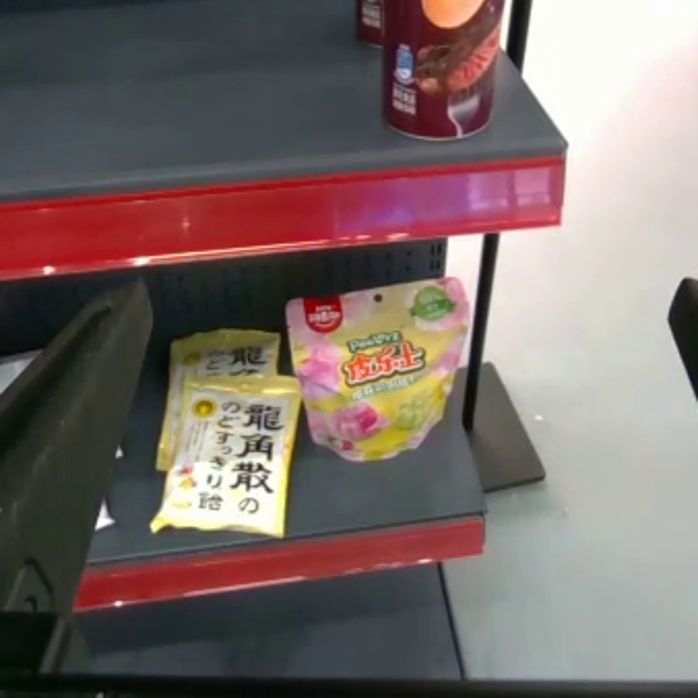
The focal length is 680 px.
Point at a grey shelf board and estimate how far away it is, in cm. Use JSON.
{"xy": [176, 96], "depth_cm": 44.5}
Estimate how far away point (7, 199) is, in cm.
35.7
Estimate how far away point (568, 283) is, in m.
1.73
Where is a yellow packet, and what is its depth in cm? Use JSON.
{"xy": [226, 482], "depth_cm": 70.5}
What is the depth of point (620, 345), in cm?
159.8
